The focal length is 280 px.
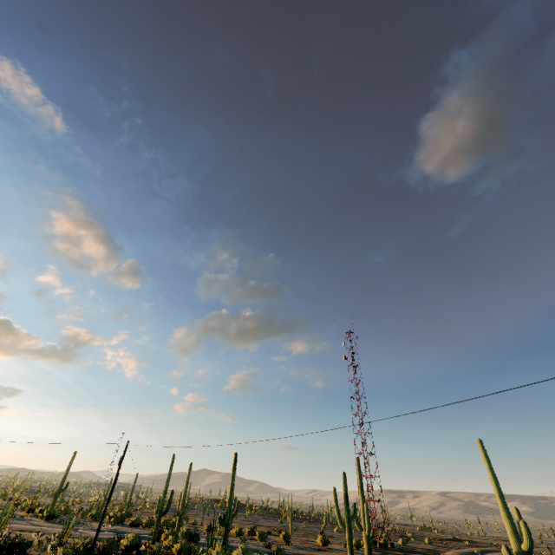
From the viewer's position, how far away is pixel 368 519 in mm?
27281

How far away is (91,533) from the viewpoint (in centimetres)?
3925

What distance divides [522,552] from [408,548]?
72594mm

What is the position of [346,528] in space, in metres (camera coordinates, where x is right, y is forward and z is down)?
(6.43, 25.89, 23.42)

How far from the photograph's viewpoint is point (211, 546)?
27.3m

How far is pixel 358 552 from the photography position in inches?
2099

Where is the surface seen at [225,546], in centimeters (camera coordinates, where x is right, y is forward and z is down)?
(-492, 2602, 2524)

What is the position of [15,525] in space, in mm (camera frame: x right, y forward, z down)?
(-37517, 39688, 35533)

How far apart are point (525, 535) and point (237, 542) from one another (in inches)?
1809

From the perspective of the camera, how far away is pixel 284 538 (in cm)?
5425

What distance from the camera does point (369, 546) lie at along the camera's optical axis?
26.7 m

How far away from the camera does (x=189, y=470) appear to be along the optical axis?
43.6 m

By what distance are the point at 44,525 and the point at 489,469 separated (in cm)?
6193

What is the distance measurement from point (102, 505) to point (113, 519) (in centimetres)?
1093

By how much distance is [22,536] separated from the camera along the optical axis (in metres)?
31.4

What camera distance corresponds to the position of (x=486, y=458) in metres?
21.5
